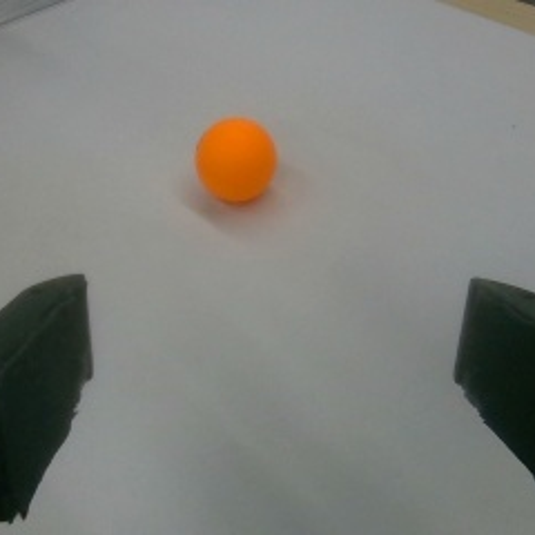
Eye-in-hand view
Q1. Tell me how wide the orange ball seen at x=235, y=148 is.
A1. 3.7 centimetres.

